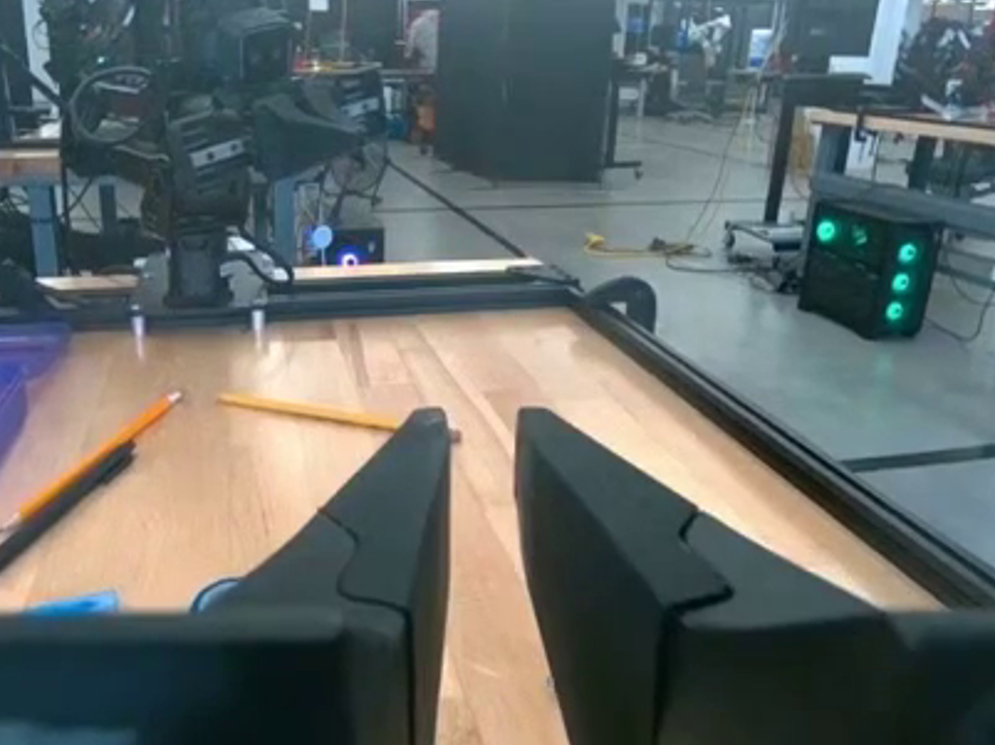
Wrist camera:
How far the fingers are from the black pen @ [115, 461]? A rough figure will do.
Roughly 17 inches
